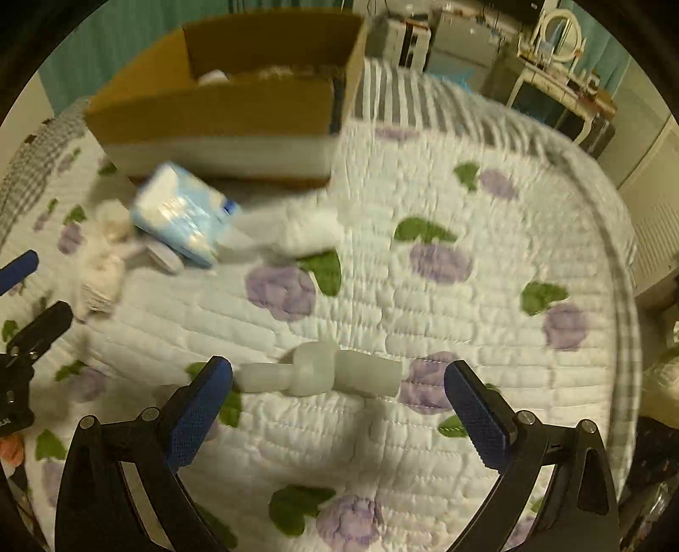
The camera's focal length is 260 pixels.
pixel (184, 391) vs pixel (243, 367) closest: pixel (184, 391)
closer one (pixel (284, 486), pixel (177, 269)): pixel (284, 486)
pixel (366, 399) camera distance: 14.1cm
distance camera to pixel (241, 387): 13.9cm
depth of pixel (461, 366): 9.8cm
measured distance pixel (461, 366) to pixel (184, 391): 10.9cm
